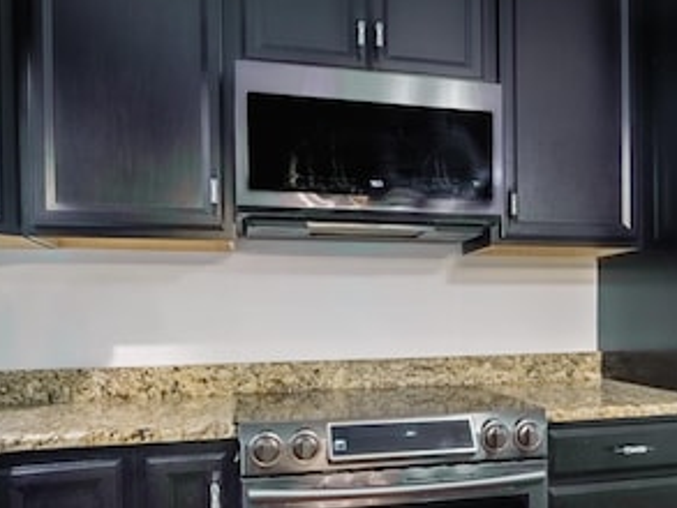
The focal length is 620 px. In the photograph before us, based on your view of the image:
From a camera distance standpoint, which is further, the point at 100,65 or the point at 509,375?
the point at 509,375

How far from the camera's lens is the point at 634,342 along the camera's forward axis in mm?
2181

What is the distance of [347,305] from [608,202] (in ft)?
3.18

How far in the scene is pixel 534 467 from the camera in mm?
1617

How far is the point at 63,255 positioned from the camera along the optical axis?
6.72 ft

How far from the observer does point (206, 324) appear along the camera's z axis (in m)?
2.10

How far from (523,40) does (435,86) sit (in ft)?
1.30

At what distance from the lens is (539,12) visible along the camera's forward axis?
2103 mm

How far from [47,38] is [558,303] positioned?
6.33ft

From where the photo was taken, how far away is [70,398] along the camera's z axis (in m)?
1.96

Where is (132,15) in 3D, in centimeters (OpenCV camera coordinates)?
(-57, -66, 183)

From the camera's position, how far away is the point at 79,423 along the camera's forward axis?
1563 mm

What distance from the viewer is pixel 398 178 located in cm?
186

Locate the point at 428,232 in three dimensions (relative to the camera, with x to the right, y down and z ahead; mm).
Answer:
(300, -61, 2032)

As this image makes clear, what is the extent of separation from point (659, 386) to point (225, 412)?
4.72 ft

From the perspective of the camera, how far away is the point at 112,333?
2.04 m

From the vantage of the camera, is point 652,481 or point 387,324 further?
point 387,324

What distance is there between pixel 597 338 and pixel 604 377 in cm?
16

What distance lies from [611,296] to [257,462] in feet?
5.09

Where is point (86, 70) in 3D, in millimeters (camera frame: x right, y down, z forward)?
(-693, -497, 1788)
